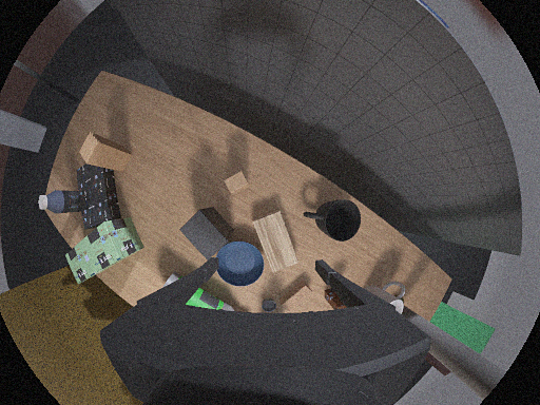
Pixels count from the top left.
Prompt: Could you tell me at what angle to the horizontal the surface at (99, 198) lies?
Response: 0°

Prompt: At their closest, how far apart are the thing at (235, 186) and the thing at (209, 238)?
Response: 4.7cm

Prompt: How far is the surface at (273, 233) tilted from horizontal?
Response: 0°

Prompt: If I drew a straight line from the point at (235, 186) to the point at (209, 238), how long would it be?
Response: 8.8cm

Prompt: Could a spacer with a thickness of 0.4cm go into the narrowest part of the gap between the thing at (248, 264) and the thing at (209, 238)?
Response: yes

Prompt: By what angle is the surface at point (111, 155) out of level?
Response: 90°

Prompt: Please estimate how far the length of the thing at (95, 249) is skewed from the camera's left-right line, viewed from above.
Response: 26°

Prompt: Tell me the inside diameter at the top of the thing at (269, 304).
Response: 2.8cm

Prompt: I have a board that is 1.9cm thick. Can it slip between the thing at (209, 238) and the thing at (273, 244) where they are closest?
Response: yes

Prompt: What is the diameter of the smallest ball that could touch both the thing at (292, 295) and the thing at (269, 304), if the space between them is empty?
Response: 0.9cm

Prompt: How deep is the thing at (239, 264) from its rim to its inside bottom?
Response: 2.3cm

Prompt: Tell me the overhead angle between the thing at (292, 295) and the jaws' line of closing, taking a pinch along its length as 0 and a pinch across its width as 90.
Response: 43°

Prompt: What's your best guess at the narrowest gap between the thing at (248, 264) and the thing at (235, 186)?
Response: 8.5cm

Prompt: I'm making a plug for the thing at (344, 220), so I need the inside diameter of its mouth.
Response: 7.3cm

